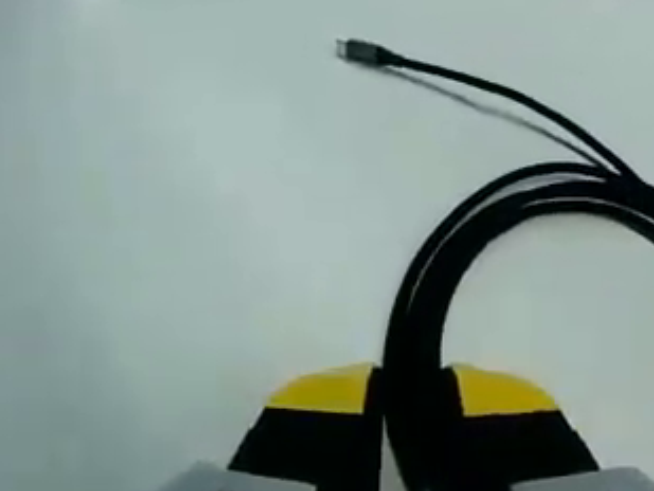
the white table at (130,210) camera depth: 0.173 metres.
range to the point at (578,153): 0.173 metres.
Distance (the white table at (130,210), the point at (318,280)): 0.085 metres.
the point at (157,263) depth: 0.160 metres.
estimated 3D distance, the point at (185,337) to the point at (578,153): 0.177 metres.
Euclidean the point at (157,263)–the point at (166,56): 0.137 metres.
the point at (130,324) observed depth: 0.147 metres.
